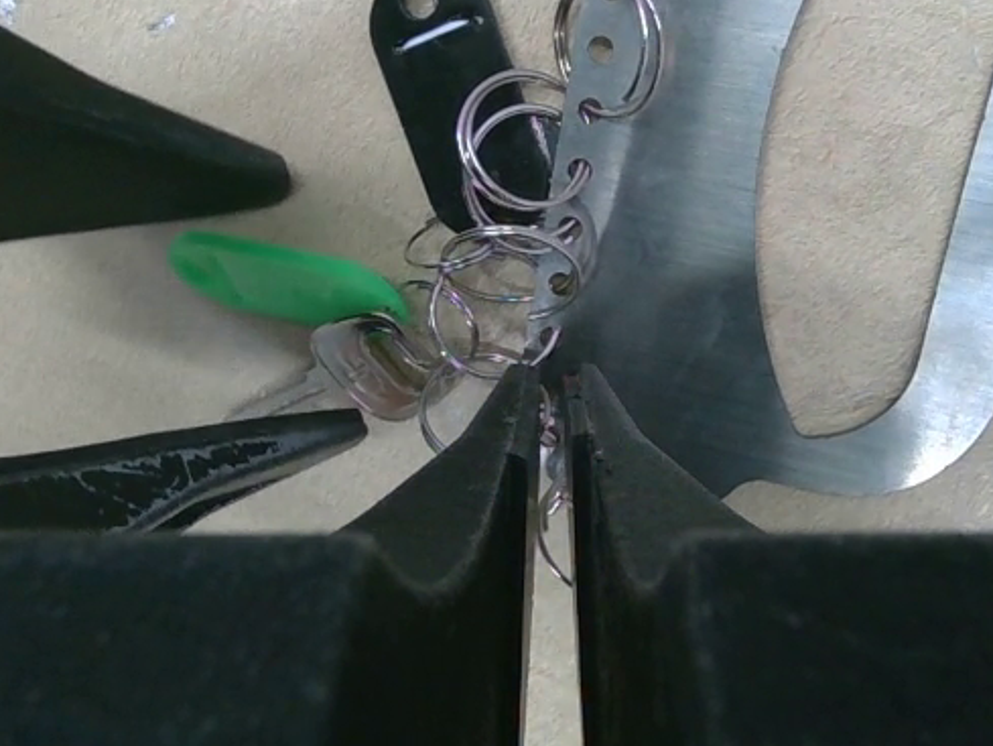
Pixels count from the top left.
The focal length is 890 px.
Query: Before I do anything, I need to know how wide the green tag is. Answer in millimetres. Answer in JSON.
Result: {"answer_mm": 13}
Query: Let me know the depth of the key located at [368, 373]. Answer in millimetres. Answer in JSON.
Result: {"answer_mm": 164}
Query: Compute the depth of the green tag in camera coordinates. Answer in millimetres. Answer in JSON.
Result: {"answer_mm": 163}
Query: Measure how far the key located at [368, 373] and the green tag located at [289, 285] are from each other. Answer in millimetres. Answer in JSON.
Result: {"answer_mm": 22}
